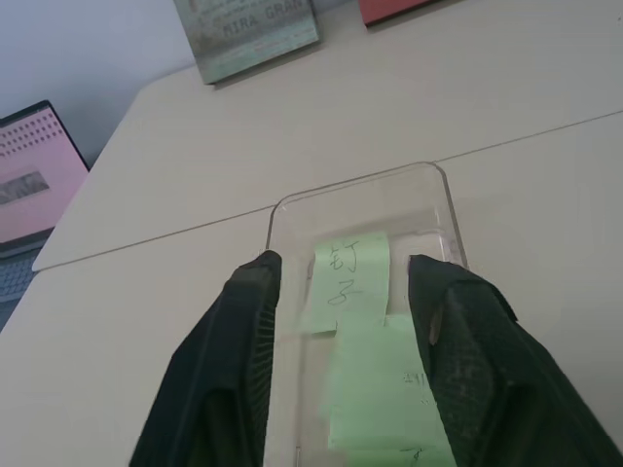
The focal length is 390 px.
- Between the surface at (x=128, y=125) and the surface at (x=347, y=331), which is further from where the shot was taken?
- The surface at (x=128, y=125)
- Between the surface at (x=375, y=323) and the surface at (x=40, y=274), which is further from where the shot was taken?
- The surface at (x=40, y=274)
- Between the surface at (x=353, y=306) and the surface at (x=288, y=39), which is further from where the shot was taken?
- The surface at (x=288, y=39)
